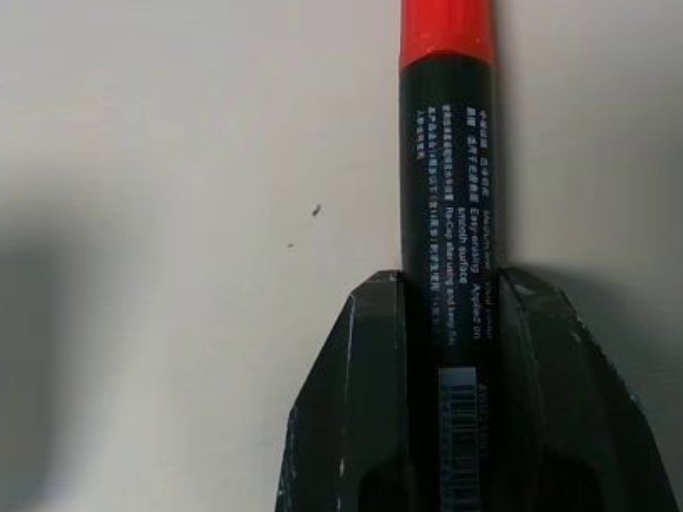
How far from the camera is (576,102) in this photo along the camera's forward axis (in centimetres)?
12.4

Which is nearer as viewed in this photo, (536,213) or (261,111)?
(536,213)

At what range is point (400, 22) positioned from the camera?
12.6cm

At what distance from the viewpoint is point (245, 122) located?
146 millimetres

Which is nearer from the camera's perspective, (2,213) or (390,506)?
(390,506)

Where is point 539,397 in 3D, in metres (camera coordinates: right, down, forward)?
(0.026, 0.018, 0.084)

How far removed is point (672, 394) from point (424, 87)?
0.069 metres

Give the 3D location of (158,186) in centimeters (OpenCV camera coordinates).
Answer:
(-4.0, -1.5, 14.9)

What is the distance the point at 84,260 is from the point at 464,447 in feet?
0.309

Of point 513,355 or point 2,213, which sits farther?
point 2,213

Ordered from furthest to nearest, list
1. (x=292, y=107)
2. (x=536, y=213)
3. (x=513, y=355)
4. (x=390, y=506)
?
(x=292, y=107) → (x=536, y=213) → (x=513, y=355) → (x=390, y=506)

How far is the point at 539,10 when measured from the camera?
131 millimetres

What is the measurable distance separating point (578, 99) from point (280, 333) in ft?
0.244

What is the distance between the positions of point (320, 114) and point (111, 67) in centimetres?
5.5

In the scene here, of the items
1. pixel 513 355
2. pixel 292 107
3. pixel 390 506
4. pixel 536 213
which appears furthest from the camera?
pixel 292 107

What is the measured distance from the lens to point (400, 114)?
0.395 ft

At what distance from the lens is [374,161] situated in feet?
0.442

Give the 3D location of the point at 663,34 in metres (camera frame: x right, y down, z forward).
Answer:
(0.062, -0.043, 0.122)

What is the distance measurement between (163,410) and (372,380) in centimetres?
6.5

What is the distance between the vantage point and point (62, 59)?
0.165 meters

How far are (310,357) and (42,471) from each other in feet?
0.207

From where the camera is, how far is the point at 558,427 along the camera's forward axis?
0.079 m

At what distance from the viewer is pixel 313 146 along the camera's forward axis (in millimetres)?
139
